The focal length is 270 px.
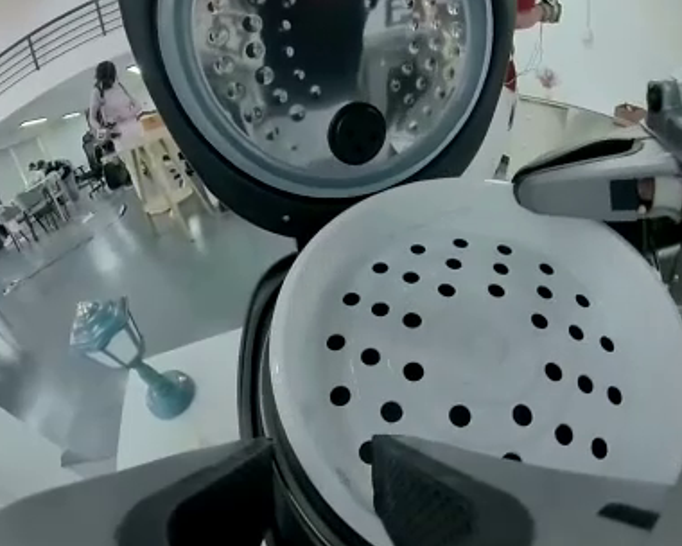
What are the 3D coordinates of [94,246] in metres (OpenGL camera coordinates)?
(-2.376, 0.325, -2.053)

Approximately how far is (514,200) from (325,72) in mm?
150

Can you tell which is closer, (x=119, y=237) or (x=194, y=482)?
(x=194, y=482)

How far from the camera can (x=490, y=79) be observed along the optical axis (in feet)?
0.63

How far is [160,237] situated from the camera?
6.376ft

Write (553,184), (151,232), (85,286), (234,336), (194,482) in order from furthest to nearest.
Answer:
1. (151,232)
2. (85,286)
3. (234,336)
4. (553,184)
5. (194,482)

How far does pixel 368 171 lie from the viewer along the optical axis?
0.723 ft

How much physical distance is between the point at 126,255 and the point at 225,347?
2.14 m

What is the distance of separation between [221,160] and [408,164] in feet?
0.49

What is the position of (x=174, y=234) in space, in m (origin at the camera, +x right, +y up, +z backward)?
(-1.318, 0.338, -1.951)

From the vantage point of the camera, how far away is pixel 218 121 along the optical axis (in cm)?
15.0

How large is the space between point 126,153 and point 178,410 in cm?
226.0

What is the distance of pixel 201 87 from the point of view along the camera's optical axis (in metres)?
0.13

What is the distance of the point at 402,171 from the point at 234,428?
0.34 metres

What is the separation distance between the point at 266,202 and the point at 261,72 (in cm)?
8.5

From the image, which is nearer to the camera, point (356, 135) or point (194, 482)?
point (194, 482)

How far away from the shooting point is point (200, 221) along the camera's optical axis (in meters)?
2.04

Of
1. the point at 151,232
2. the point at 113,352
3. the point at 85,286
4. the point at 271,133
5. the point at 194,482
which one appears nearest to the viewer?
the point at 194,482

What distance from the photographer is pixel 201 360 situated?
36.9 centimetres

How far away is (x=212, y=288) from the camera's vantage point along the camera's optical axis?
144.7cm

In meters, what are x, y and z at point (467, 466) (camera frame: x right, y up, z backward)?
(0.035, -0.050, -0.058)

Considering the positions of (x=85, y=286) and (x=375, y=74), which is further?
(x=85, y=286)

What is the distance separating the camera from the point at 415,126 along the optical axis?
21.1cm
